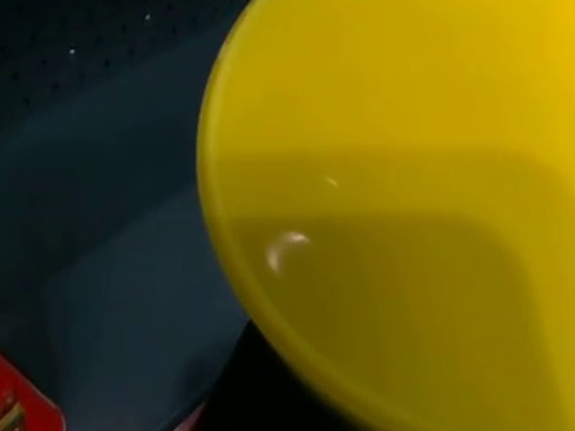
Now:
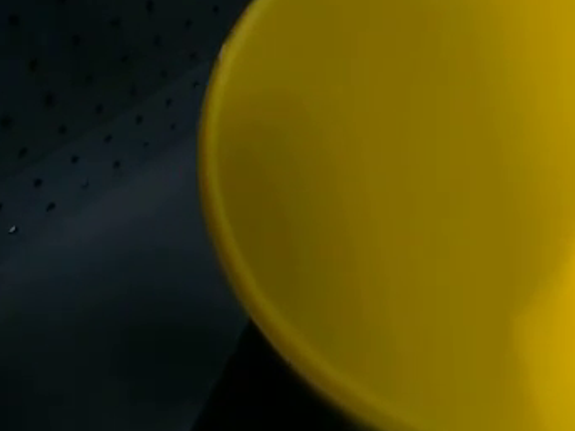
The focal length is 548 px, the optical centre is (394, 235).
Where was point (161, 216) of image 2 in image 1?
[187, 76]
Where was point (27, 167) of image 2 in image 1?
[97, 25]
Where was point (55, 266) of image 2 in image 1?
[112, 100]
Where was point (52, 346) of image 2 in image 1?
[109, 144]
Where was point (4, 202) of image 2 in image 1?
[80, 48]
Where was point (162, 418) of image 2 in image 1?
[182, 189]
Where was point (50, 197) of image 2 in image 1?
[111, 53]
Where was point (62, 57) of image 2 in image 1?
out of view
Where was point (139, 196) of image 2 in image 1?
[172, 63]
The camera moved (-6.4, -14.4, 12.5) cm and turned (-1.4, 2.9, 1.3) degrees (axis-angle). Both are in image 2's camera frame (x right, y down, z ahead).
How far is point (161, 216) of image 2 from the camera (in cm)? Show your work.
Same point in image 1: (187, 76)
Lens distortion: small
With the camera's turn undone = (187, 76) rotated by (1.4, -2.9, -1.3) degrees = (149, 63)
Disparity in y = 63 - 216 = -153 px
Pixels from centre = 63 - 235 = -172 px
Depth = (focal length * move down - pixels from centre * move ahead) / disparity = (548 * (-14.4) - (-172) * 12.5) / (-153) = (-7891.2 - (-2150)) / (-153) = -5741.2 / (-153) = 37.5 cm
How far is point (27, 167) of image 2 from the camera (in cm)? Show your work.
Same point in image 1: (97, 25)
Lens distortion: small
With the camera's turn undone = (97, 25) rotated by (1.4, -2.9, -1.3) degrees = (52, 10)
Disparity in y = 10 - 167 = -157 px
Pixels from centre = 10 - 235 = -225 px
Depth = (focal length * move down - pixels from centre * move ahead) / disparity = (548 * (-14.4) - (-225) * 12.5) / (-157) = (-7891.2 - (-2812.5)) / (-157) = -5078.7 / (-157) = 32.3 cm
